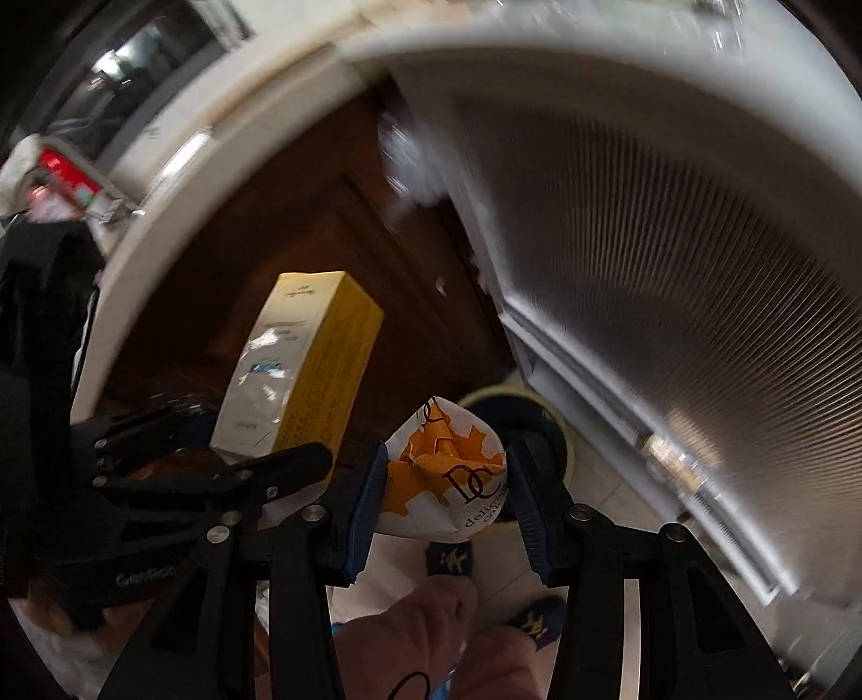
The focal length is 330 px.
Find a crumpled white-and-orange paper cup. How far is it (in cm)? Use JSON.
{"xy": [447, 480], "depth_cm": 10.0}
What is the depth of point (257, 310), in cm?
31.2
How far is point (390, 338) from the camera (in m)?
0.500
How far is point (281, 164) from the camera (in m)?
0.219
